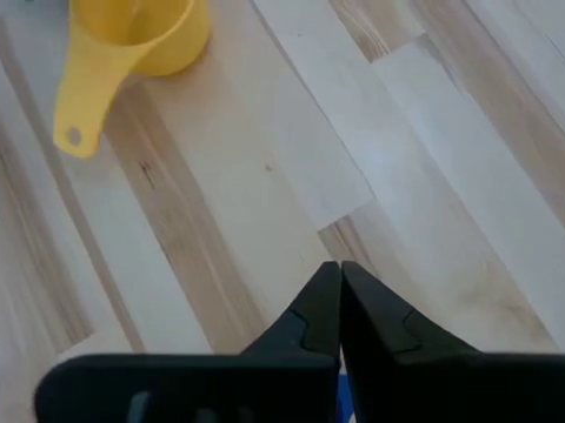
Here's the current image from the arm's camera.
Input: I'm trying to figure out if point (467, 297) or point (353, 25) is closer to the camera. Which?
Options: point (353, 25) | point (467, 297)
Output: point (467, 297)
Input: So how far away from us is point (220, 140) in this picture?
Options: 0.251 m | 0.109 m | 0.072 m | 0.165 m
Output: 0.251 m
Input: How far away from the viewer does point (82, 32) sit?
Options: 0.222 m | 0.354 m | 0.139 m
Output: 0.222 m
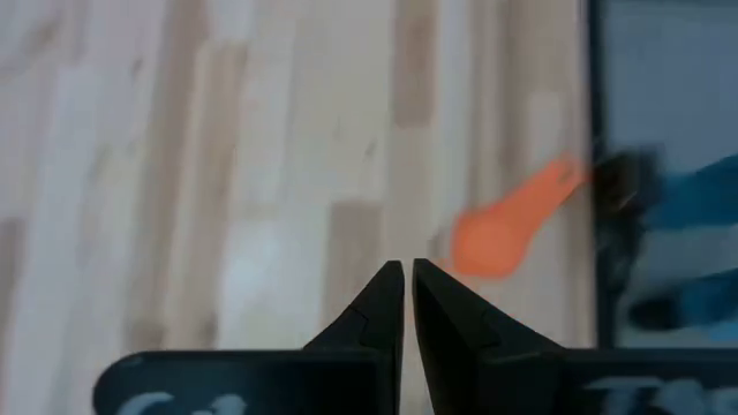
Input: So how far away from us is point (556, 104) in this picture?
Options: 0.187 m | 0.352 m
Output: 0.352 m
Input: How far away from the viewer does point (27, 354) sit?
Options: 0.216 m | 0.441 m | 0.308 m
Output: 0.308 m
